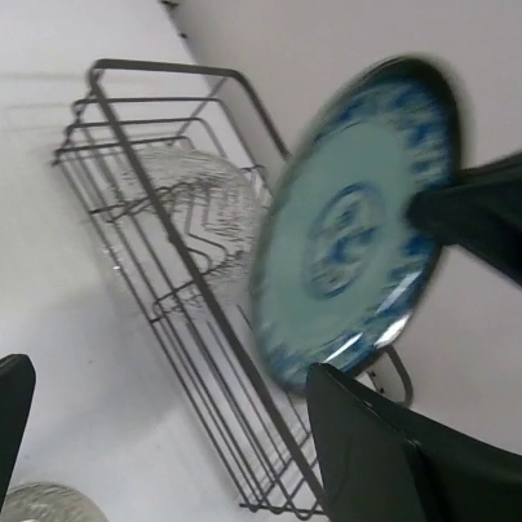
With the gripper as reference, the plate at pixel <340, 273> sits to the right.
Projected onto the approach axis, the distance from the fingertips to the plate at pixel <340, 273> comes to 9 cm.
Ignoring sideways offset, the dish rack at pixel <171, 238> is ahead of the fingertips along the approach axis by 20 cm.
